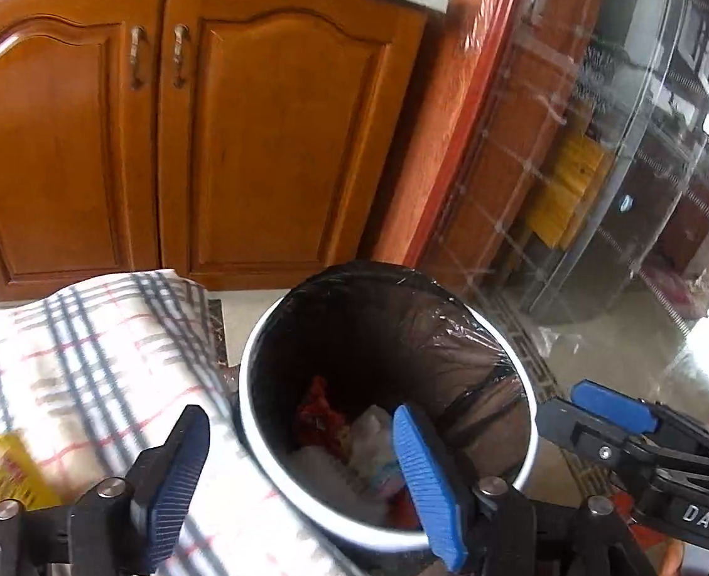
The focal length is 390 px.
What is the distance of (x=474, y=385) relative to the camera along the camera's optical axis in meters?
0.30

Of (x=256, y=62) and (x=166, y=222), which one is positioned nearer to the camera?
(x=256, y=62)

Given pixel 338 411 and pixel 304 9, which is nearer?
pixel 338 411

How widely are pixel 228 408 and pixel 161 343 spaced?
0.209 ft

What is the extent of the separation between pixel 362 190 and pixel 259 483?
704 mm

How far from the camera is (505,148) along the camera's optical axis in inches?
21.85

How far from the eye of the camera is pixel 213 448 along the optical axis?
7.14 inches

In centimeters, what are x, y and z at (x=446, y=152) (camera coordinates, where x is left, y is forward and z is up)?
(-17.3, 67.5, 24.9)

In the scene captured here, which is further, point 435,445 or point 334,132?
point 334,132

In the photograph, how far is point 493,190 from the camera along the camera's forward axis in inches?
23.15

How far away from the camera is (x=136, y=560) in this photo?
52 mm

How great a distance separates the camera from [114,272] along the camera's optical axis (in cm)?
72.6

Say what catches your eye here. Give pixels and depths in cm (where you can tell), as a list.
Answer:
- glass door [640,164]
- white trash bin [358,536]: 16.1 cm
- checked tablecloth [76,358]: 20.0 cm
- yellow wrapper [1,473]: 9.9 cm
- red wrapper [318,416]: 33.3 cm

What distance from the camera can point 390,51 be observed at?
1.998ft

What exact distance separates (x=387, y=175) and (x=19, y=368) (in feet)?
2.62

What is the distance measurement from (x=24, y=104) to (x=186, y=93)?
297 millimetres

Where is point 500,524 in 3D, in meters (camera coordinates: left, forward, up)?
(-0.030, 0.062, -0.045)

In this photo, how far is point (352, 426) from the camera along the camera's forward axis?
1.128ft
